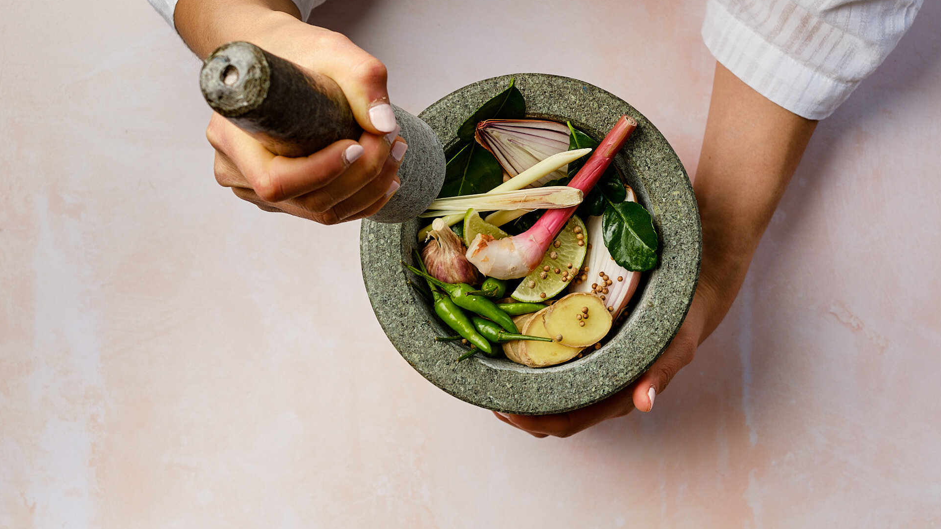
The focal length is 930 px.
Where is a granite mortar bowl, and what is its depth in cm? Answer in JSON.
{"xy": [643, 309], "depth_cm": 58.1}
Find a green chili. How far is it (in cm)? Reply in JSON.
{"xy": [470, 299], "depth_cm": 58.9}
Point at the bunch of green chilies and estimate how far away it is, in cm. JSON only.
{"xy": [481, 310], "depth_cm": 58.9}
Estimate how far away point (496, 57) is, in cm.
78.0
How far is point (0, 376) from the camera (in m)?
0.793
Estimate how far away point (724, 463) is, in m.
0.762
